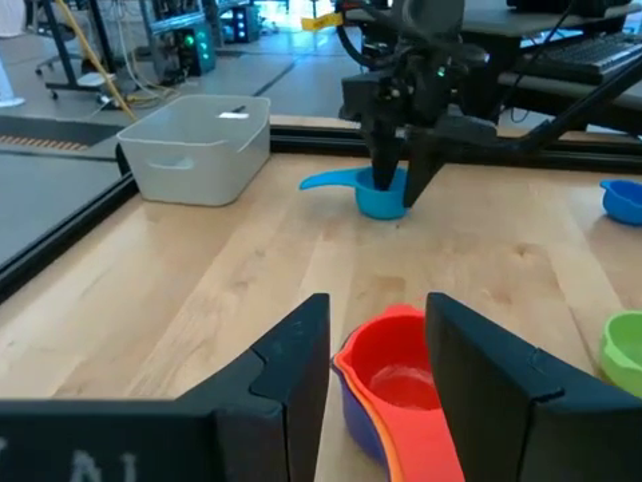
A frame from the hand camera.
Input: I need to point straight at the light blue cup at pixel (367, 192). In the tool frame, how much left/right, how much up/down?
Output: Right: 2.1 cm; down: 5.4 cm
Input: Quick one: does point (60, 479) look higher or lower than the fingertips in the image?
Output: Lower
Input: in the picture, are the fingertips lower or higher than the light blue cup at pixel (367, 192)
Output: Lower
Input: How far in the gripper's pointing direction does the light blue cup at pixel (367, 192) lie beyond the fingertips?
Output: Approx. 37.6 cm
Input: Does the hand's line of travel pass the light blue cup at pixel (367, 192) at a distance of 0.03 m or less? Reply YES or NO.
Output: NO
